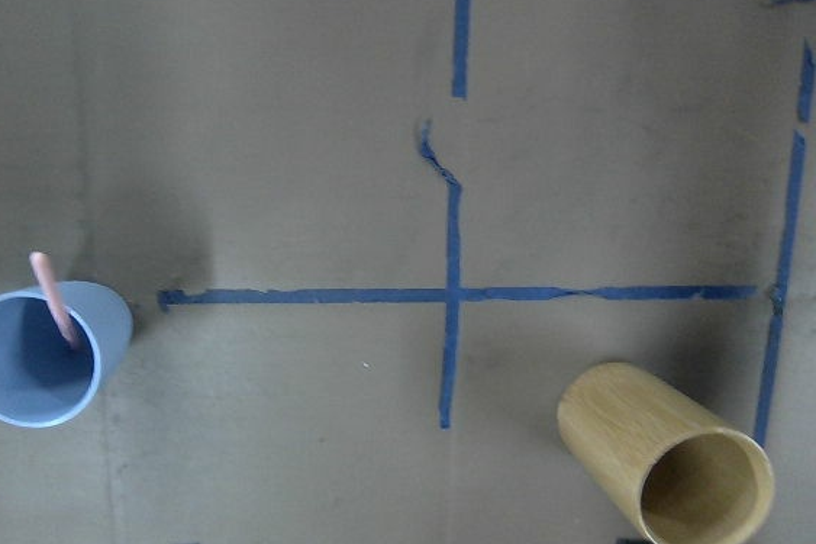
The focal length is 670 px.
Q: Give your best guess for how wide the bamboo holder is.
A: 77 millimetres
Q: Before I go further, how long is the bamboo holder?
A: 146 millimetres
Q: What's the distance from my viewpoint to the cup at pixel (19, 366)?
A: 415 millimetres
